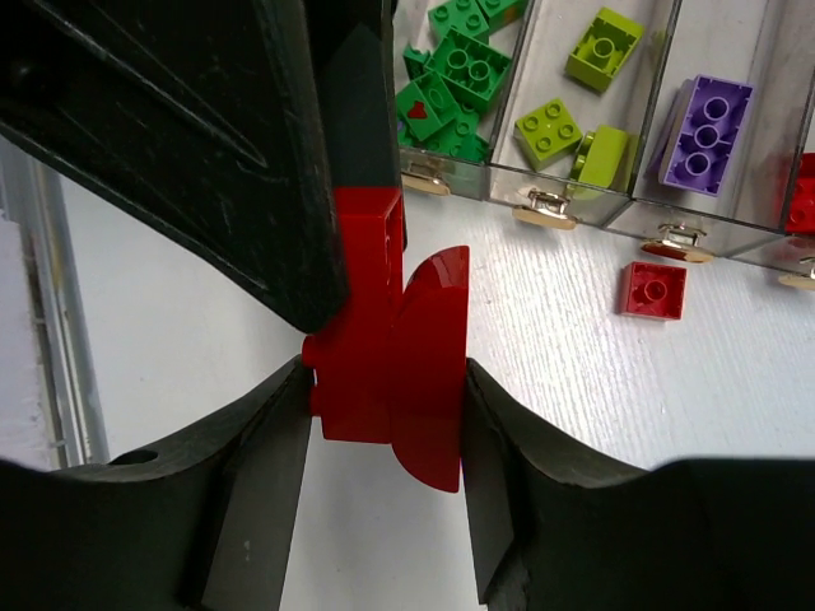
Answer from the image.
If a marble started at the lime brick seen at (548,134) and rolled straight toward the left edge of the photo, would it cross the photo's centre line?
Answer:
yes
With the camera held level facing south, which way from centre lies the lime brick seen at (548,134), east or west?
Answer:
west
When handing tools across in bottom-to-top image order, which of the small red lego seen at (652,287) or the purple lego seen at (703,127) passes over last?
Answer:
the purple lego
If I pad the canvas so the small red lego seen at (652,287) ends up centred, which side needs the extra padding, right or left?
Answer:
right
